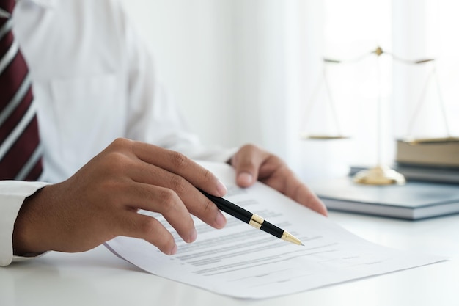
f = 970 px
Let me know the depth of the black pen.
77.2 centimeters
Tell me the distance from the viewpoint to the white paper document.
80.3 centimeters
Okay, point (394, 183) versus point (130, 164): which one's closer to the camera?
point (130, 164)
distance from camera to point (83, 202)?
77.5 centimeters
